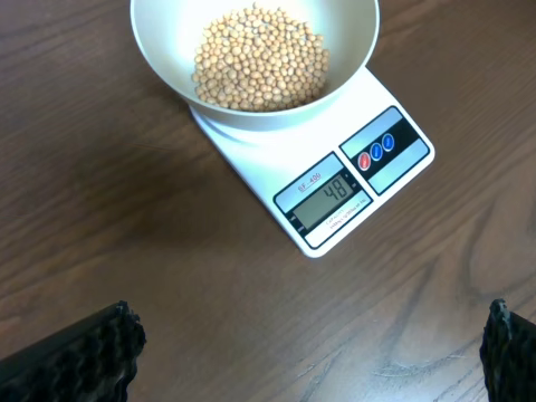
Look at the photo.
which closer to hand, the scale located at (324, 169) or the white bowl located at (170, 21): scale
